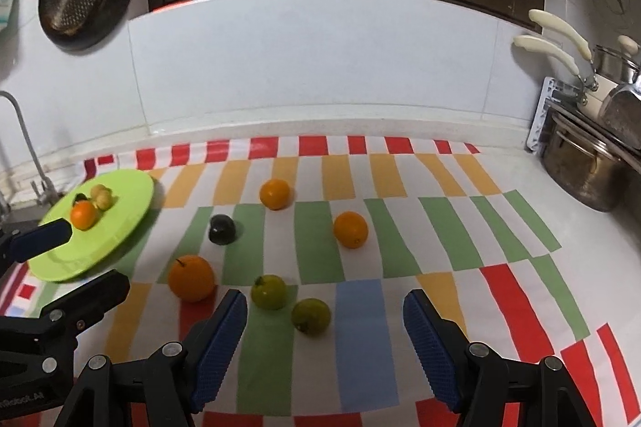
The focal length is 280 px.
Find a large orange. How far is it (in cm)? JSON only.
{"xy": [190, 278], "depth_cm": 19.6}
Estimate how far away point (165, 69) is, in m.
0.331
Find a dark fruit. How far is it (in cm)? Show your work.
Position in the image: (223, 231)
Edge pixels: (221, 245), (224, 214)
Apparent size = sqrt((224 - 221)^2 + (245 - 214)^2) = 31 px
True size: about 3.0 cm
Distance = focal length * true size / apparent size = 280 * 3.0 / 31 = 27.1 cm
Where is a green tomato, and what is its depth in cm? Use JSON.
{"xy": [269, 293], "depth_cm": 19.6}
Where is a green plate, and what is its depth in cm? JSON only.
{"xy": [132, 186], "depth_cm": 32.5}
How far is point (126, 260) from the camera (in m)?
0.240
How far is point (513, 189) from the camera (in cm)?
33.7
